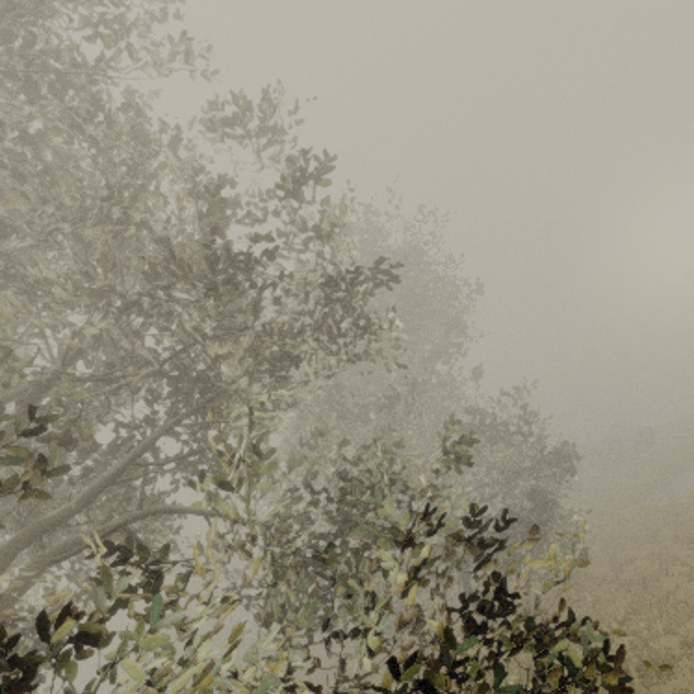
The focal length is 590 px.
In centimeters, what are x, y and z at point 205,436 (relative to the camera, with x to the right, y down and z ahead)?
(-198, 129, 867)

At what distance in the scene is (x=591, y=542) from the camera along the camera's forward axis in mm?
22885

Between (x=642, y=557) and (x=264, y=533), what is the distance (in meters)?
14.7

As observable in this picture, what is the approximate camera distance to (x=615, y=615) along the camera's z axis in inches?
522

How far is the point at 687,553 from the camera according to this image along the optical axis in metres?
15.4

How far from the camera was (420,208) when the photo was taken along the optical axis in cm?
2123

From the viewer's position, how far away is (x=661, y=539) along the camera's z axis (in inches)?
743

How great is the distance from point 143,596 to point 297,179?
517 cm

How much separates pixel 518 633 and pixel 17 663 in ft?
11.7

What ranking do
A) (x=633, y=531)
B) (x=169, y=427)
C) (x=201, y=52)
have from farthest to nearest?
1. (x=633, y=531)
2. (x=169, y=427)
3. (x=201, y=52)

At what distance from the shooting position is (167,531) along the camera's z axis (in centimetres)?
1055

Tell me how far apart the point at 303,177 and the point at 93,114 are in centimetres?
275

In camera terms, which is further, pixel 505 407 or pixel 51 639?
pixel 505 407

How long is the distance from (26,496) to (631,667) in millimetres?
10946

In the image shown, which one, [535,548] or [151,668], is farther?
[535,548]

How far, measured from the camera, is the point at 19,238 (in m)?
7.34

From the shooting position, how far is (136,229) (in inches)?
314

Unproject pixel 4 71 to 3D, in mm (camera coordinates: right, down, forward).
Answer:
(-3959, -3218, 7344)

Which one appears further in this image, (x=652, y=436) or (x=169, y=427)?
(x=652, y=436)

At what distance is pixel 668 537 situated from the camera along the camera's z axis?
18.7 meters

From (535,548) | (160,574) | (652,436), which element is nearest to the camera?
(160,574)

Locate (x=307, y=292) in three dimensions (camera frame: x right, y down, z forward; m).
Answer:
(-0.56, -0.82, 9.03)

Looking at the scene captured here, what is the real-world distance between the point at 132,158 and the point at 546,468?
15.4 m
